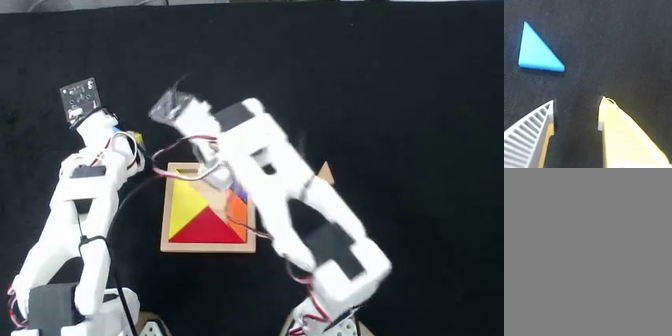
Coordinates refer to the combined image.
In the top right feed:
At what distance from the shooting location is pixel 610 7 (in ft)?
0.61

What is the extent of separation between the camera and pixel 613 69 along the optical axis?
0.17 meters

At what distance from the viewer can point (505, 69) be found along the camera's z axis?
15.6 cm

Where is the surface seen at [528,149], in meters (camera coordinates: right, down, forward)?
(-0.025, 0.028, 0.090)

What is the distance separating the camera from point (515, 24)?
0.539 ft

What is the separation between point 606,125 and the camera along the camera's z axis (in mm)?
114

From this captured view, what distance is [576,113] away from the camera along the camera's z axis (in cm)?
16.2

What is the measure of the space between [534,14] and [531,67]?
0.154 ft

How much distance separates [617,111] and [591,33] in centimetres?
7.9

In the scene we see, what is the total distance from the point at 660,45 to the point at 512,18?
12.6cm

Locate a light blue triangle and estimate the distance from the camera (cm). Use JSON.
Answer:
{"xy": [537, 53], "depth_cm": 15.5}

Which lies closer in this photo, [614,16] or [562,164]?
[562,164]

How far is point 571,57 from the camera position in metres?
0.17

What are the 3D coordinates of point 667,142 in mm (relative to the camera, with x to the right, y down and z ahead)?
(61, 45, 173)

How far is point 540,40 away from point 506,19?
3.6 cm

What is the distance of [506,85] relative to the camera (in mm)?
154

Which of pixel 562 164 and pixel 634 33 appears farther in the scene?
pixel 634 33
